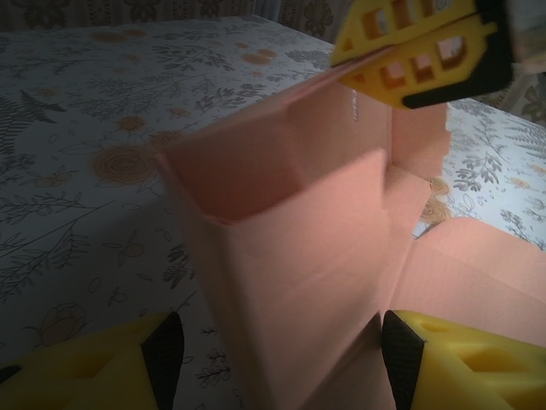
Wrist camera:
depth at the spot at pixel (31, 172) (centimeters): 20
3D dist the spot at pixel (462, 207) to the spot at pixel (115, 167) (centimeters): 26
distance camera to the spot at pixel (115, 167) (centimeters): 22
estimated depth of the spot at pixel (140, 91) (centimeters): 31
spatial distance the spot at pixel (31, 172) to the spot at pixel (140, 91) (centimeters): 14
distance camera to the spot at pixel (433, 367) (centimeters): 6
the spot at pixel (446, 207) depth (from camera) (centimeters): 26
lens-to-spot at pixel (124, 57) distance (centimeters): 36
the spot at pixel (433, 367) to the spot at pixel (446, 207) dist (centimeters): 22
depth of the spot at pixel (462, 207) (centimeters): 26
